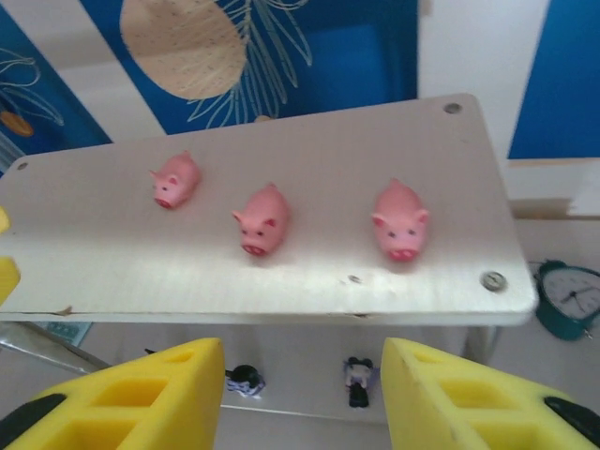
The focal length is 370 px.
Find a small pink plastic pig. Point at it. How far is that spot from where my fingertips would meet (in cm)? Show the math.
Where the fingertips would meet: pixel (303, 356), depth ≈ 9.4 cm
Small pink plastic pig: pixel (400, 217), depth ≈ 21.3 cm
Forward = object depth − fingertip depth = 21.3 − 9.4 = 11.9 cm
Right of the fingertips ≈ 5.8 cm
Down from the fingertips ≈ -3.8 cm
Straight-line distance = √(forward² + right² + down²) = √(11.9² + 5.8² + (-3.8)²) = 13.8 cm
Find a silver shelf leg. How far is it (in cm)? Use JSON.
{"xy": [23, 337], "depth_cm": 40.6}
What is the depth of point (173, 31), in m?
0.48
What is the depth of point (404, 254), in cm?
21.8
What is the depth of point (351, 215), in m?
0.26
